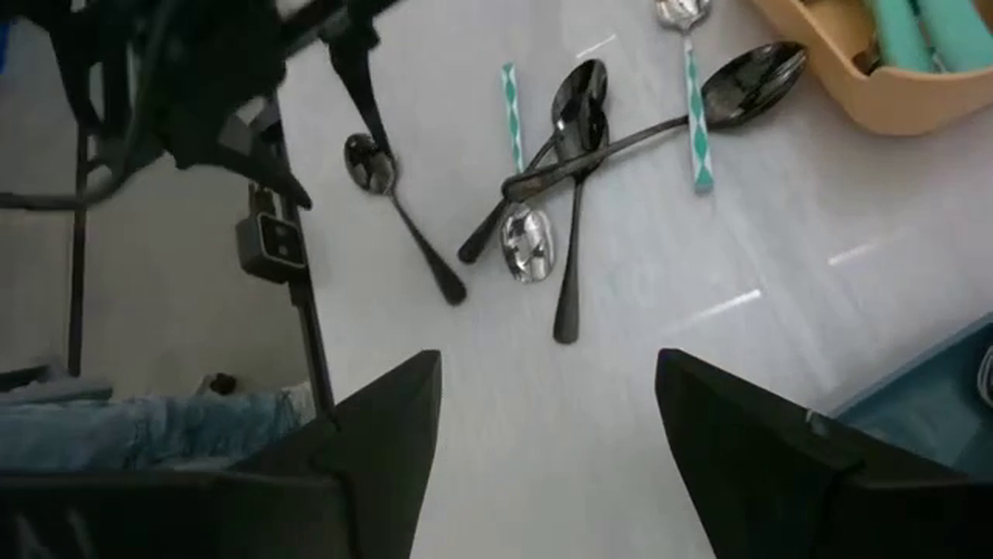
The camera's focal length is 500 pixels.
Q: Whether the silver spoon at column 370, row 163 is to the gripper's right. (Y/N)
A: N
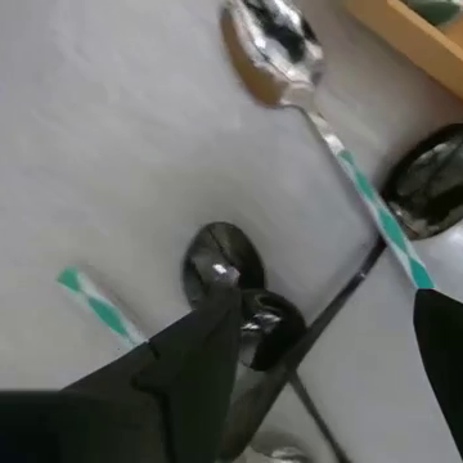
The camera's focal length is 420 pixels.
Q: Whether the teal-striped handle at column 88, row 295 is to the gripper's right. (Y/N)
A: N
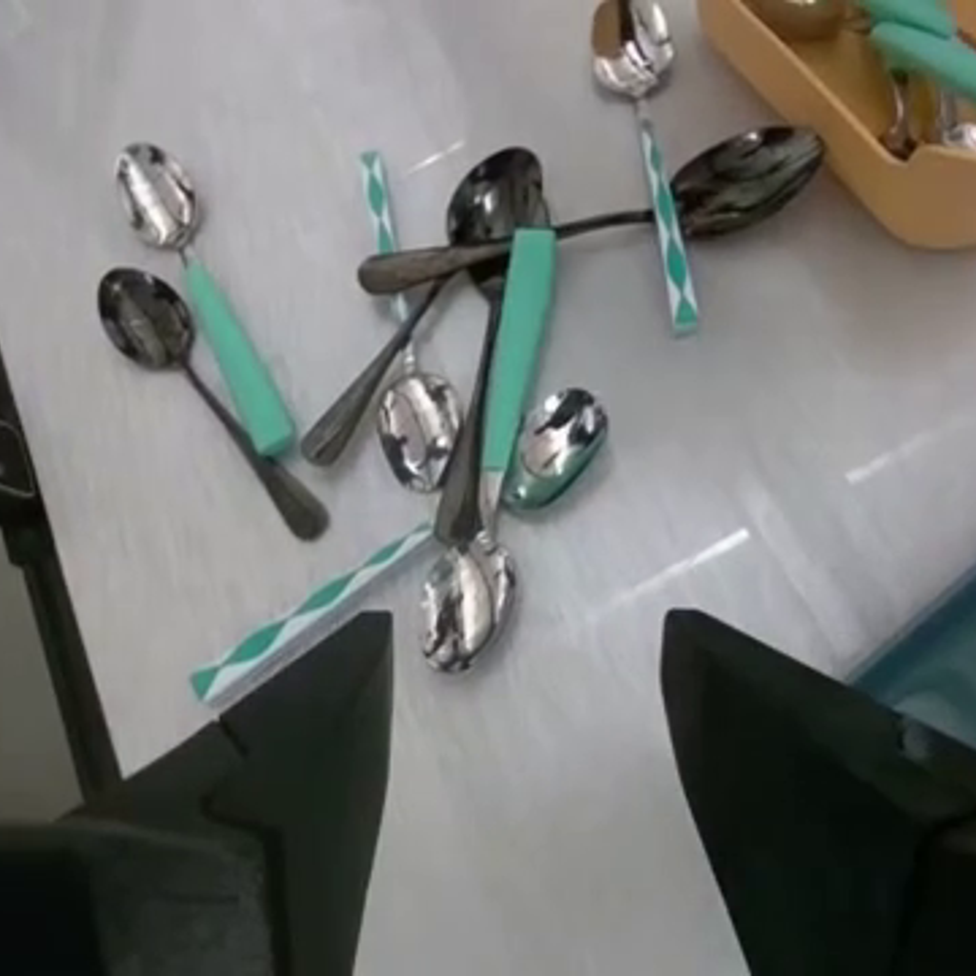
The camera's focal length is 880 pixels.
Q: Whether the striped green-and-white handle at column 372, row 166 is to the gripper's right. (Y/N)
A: N
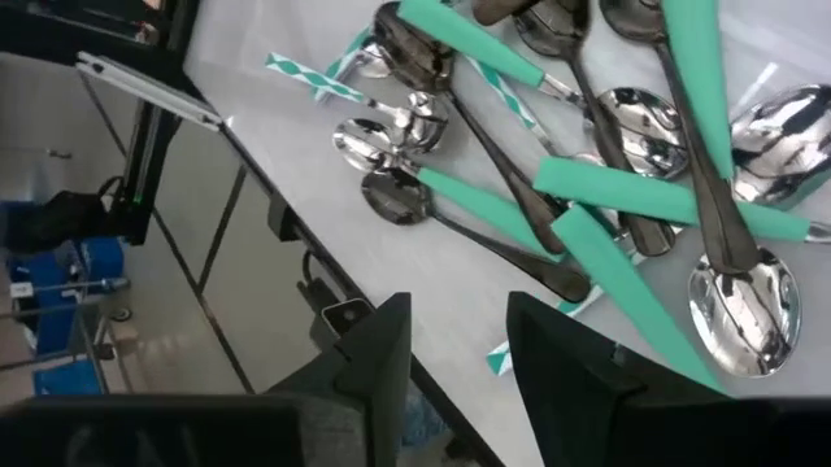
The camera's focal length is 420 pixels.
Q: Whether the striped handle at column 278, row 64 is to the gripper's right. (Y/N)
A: N
